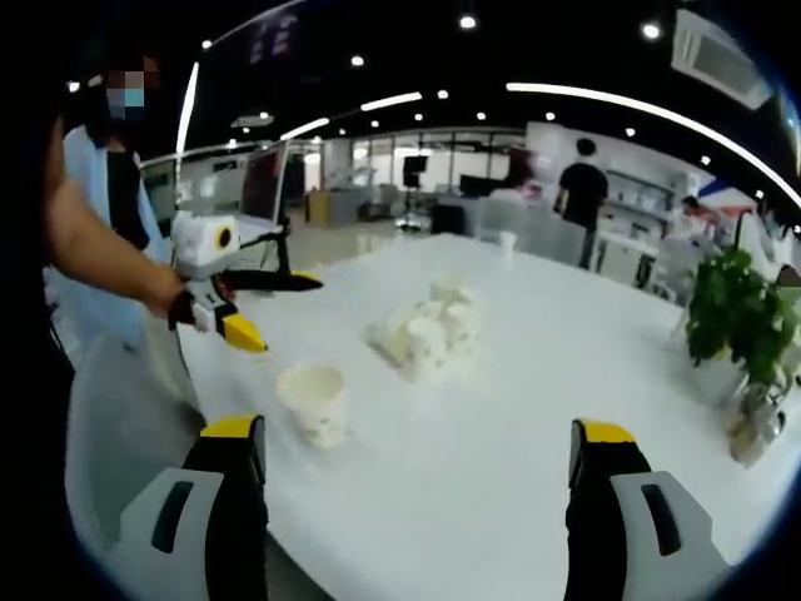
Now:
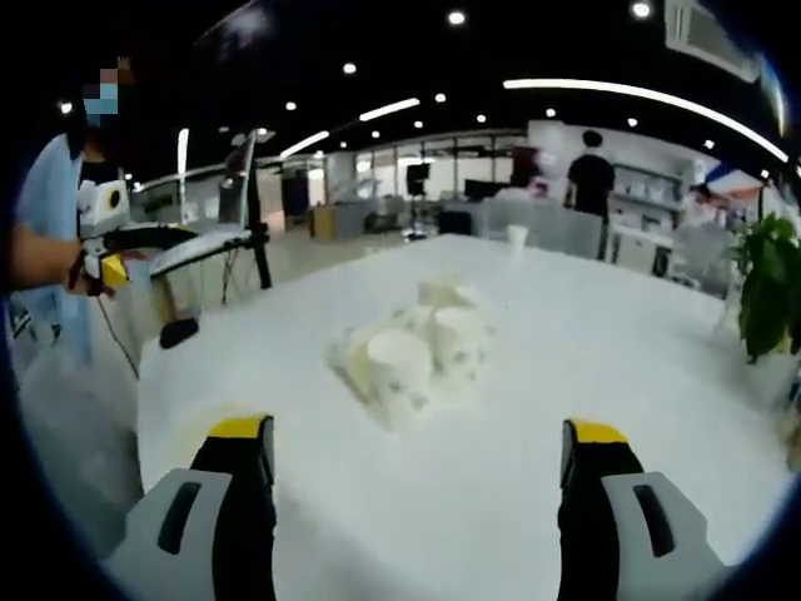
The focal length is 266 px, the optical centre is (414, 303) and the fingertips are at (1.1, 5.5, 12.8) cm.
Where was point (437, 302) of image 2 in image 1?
[446, 299]
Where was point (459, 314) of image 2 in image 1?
[464, 309]
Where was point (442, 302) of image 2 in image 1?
[450, 300]
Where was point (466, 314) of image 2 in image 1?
[468, 309]
